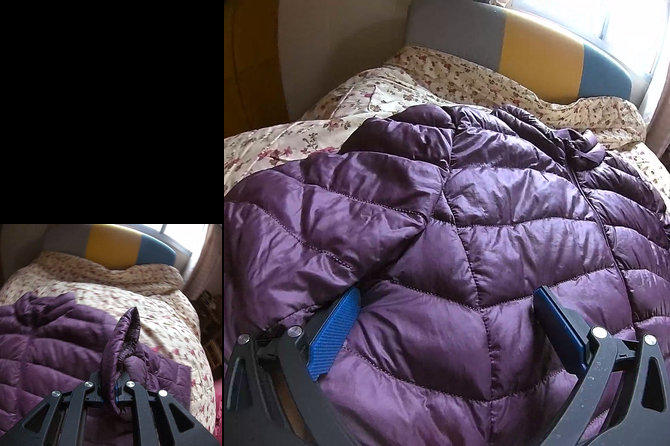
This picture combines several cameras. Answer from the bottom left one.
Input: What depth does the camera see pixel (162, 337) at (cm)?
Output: About 27.5 cm
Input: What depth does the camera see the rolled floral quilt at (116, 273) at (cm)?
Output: About 63.8 cm
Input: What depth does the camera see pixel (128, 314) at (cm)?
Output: About 11.7 cm
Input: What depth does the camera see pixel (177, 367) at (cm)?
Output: About 19.4 cm
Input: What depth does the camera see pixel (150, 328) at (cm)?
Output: About 28.1 cm
